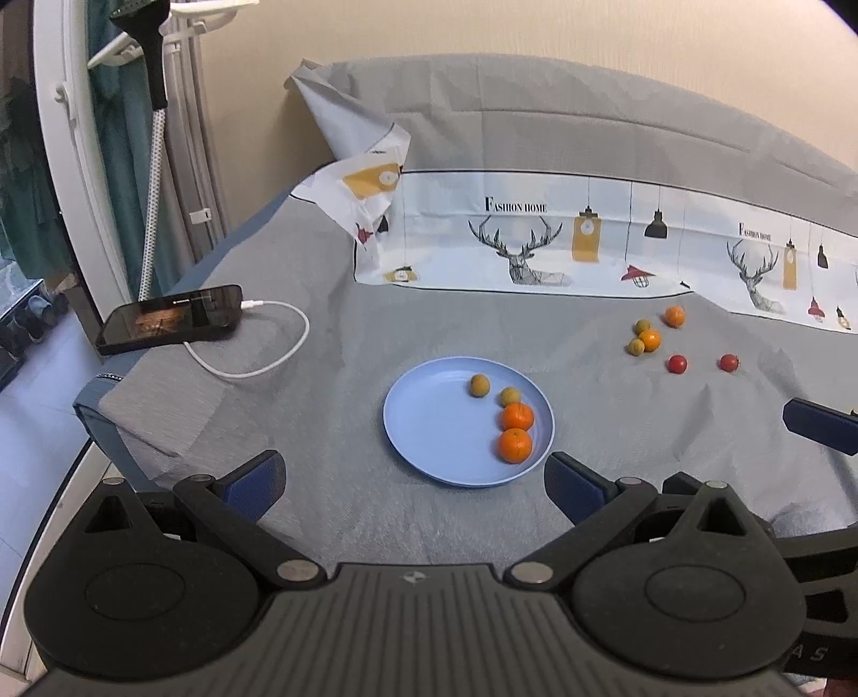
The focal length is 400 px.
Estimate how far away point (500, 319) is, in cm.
62.2
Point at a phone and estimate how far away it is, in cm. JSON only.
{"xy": [171, 319], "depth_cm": 33.0}
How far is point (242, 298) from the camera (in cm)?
36.2
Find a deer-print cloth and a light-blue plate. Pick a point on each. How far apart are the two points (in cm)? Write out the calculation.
Deer-print cloth: at (536, 252), depth ≈ 76.7 cm
Light-blue plate: at (429, 423), depth ≈ 45.3 cm
Difference across the image ≈ 36.9 cm
Depth difference = 76.7 − 45.3 = 31.4 cm
Straight-line distance = √(difference across the image² + depth difference²) = √(36.9² + 31.4²) = 48.5 cm
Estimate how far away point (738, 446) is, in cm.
39.7
